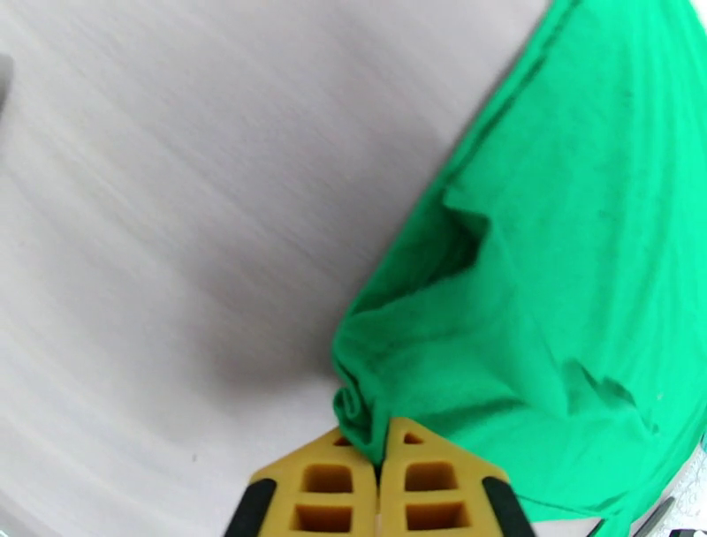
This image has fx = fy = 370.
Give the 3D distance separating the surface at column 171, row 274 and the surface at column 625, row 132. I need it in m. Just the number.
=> 0.196
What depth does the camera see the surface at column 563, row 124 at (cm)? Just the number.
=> 12.3
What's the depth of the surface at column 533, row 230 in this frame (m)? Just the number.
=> 0.125
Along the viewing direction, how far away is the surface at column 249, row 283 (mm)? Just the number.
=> 97
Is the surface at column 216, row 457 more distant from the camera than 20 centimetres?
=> Nope
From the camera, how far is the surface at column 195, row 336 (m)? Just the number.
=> 0.094
